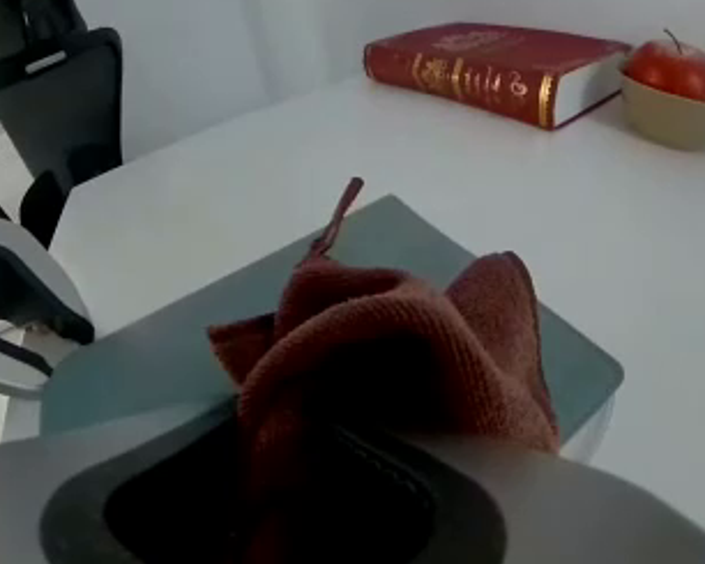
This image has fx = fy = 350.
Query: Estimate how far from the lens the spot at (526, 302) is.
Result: 12.5 cm
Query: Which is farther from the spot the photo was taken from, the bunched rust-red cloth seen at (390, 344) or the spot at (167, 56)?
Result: The spot at (167, 56)
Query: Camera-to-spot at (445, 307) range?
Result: 9.3 cm
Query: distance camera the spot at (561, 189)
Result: 21.6 cm
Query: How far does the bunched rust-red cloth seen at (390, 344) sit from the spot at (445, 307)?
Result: 1.7 cm
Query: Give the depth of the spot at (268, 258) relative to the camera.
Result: 19.8 cm
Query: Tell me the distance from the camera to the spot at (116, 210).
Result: 28.6 cm
